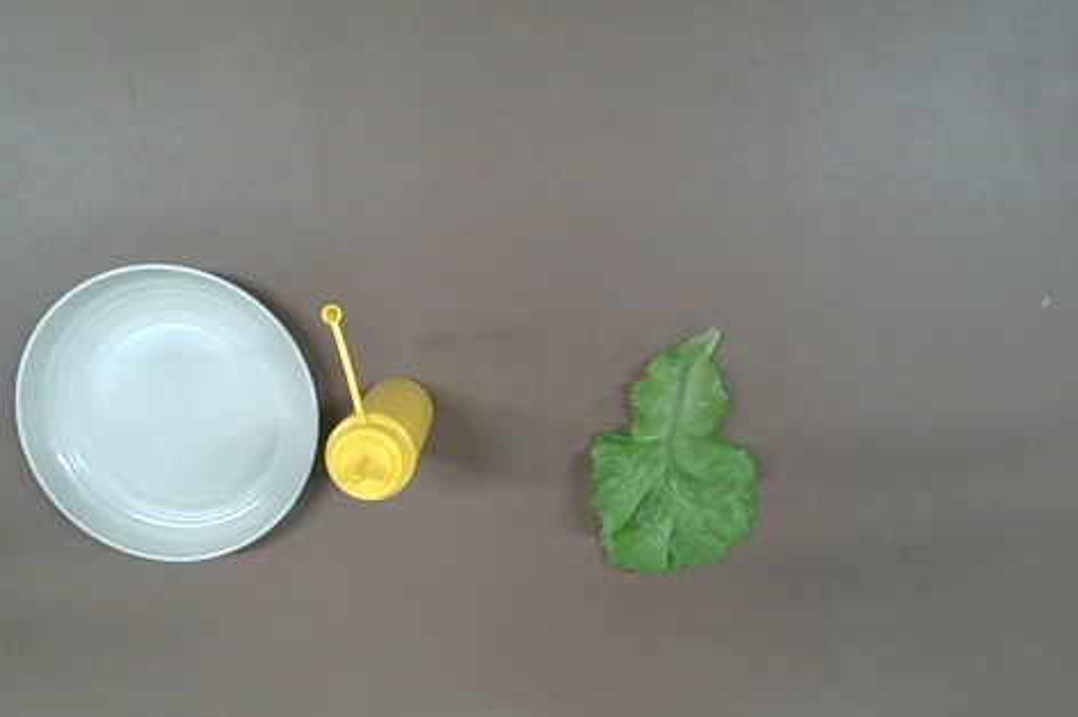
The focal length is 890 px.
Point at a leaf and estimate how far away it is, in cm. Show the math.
Position in the image: (672, 487)
Edge pixels: (644, 379), (695, 564)
Size in the image = sqrt((695 - 644)^2 + (564 - 379)^2) = 192 px
Real size: about 13.5 cm
Distance = focal length * real size / size in the image = 890 * 13.5 / 192 = 62.6 cm
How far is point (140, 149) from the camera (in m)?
0.566
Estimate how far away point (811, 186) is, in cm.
57.2
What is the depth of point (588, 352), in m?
0.596
